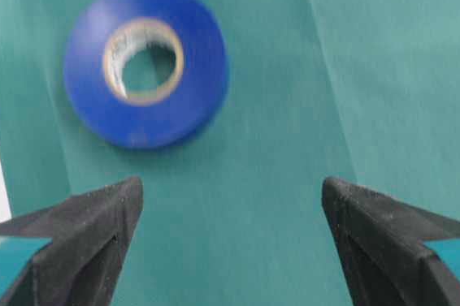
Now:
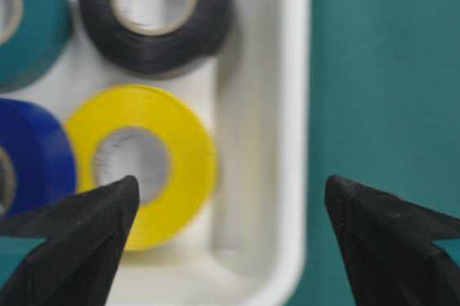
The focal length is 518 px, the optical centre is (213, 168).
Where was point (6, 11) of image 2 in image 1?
out of view
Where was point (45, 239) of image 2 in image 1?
on the gripper
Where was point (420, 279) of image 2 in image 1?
on the gripper
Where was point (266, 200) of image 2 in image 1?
out of view
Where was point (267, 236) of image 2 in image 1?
out of view
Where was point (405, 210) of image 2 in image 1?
on the gripper
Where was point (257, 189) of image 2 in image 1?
out of view
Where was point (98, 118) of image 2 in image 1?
out of view
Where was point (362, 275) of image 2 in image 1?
on the gripper
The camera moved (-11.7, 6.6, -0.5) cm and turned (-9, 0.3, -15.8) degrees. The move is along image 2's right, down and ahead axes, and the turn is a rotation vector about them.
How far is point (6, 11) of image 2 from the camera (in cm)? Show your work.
Match in image 1: out of view, so can't triangulate
Estimated depth ≈ 25.4 cm
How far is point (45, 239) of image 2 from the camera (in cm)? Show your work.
Match in image 1: it moves with the camera, so can't triangulate
Estimated depth ≈ 10.7 cm
